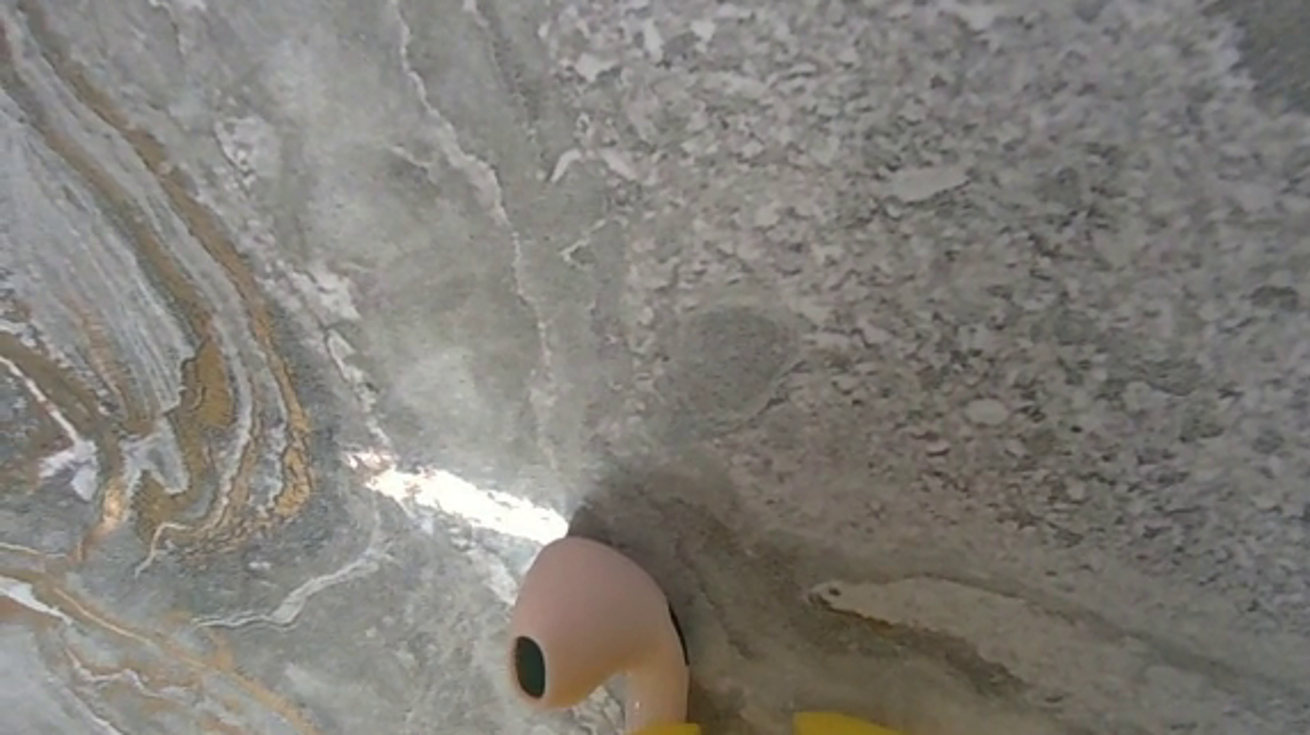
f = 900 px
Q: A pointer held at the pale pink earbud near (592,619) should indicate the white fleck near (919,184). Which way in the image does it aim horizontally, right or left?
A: right
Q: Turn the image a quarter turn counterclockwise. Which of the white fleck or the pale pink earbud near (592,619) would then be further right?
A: the pale pink earbud
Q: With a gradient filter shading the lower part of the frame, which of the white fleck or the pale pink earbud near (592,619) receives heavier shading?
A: the pale pink earbud
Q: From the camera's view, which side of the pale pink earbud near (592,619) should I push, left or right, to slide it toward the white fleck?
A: left
